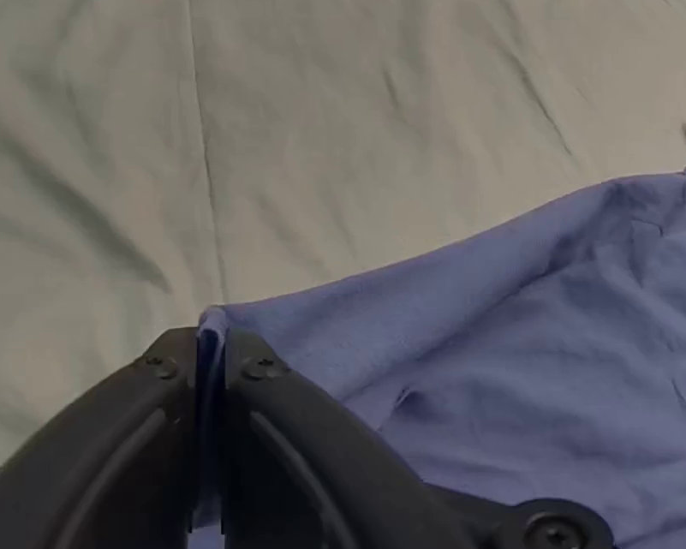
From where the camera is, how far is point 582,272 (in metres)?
0.23

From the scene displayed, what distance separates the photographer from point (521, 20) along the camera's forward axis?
31.7 cm

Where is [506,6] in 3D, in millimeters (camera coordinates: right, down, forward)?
(135, -189, 320)

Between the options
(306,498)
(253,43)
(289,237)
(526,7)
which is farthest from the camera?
(526,7)

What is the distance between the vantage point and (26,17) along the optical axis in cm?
23.2

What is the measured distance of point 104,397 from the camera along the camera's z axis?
8.0 centimetres

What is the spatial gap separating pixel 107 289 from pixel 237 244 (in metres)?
0.06

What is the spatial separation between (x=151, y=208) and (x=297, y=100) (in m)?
0.10

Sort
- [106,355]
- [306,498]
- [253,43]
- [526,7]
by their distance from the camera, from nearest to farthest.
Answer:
[306,498] → [106,355] → [253,43] → [526,7]

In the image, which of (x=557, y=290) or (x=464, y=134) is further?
(x=464, y=134)

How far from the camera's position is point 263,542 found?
89mm

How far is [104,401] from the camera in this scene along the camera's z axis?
0.08m

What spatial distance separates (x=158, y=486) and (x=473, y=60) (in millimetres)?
291

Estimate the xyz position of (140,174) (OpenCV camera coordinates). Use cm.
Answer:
(-9.4, -4.5, 21.0)

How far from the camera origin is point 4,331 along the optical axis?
0.17 m

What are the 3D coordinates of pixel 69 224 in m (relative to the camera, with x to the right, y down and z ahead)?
(-0.121, -0.018, 0.193)

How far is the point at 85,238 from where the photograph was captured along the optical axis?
0.633 feet

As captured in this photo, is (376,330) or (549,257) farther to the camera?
(549,257)

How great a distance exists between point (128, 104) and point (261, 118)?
0.07 metres

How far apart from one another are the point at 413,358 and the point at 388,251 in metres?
0.06

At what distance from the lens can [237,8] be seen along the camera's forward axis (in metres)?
0.27

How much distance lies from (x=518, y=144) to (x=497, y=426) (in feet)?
0.51

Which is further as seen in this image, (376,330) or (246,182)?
(246,182)
